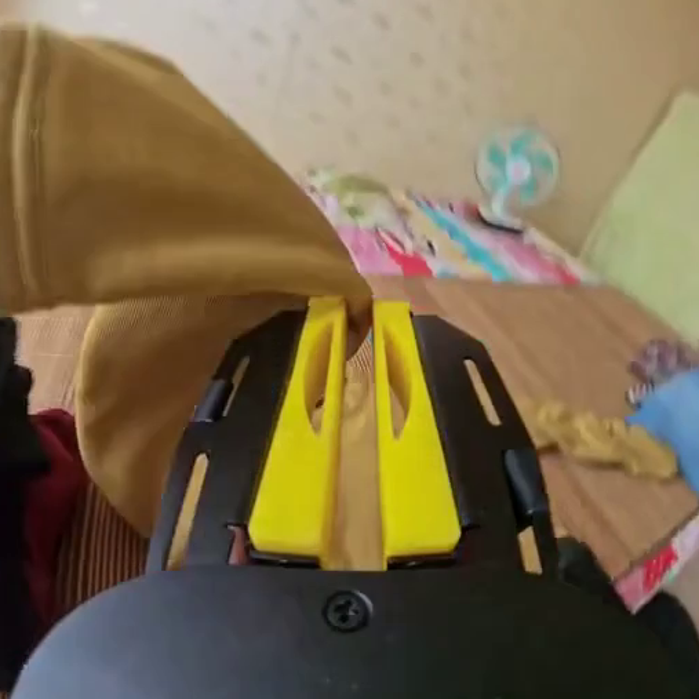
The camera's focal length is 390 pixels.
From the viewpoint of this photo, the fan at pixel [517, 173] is 1.4 m away.
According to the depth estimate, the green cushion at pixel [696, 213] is 1.4 m from the camera.
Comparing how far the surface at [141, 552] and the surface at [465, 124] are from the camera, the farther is the surface at [465, 124].
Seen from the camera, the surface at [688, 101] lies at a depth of 1.4 m.
